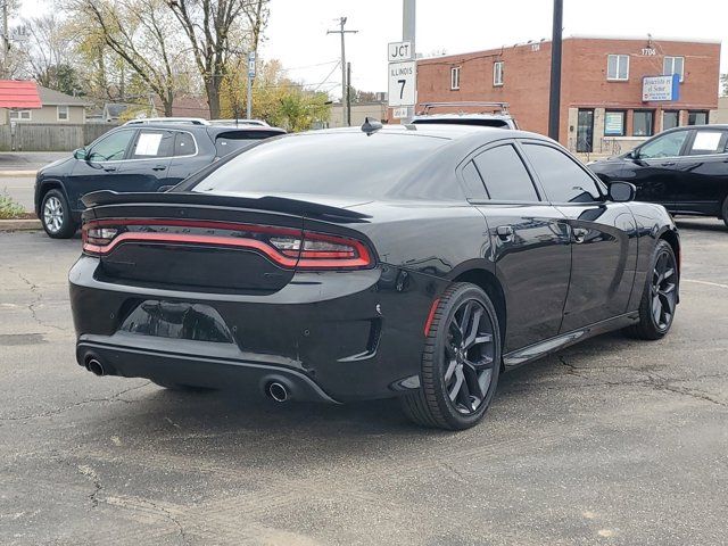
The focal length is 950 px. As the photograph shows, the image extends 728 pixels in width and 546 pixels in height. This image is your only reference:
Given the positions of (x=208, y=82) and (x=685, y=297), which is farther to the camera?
(x=208, y=82)

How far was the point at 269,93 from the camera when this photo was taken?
2217 inches

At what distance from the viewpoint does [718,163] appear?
14305 millimetres

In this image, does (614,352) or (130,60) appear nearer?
(614,352)

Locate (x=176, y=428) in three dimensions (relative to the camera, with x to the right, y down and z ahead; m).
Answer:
(-0.93, 0.78, 4.75)

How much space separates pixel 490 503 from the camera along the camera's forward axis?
378cm

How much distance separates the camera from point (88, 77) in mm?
58750

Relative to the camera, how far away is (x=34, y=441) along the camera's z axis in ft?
14.8

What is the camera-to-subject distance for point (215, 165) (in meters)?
5.49

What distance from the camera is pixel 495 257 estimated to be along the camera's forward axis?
4.85 m

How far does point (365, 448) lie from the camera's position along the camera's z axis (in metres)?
4.44

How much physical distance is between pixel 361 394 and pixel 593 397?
5.83 feet

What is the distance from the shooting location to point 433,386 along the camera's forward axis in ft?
14.4

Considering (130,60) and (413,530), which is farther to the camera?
(130,60)

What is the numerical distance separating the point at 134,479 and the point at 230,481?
0.41 metres

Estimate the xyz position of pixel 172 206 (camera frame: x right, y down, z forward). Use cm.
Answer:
(-87, -30, 430)

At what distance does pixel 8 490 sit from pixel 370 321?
1646 millimetres

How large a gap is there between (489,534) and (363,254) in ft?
4.26

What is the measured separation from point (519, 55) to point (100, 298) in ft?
174

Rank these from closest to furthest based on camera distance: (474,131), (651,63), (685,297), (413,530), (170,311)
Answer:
(413,530), (170,311), (474,131), (685,297), (651,63)

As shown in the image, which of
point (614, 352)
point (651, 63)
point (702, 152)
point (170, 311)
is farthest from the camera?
point (651, 63)

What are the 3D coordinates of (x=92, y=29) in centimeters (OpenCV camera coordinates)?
(-1296, -1165, 4544)

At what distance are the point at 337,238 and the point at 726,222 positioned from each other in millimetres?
11778
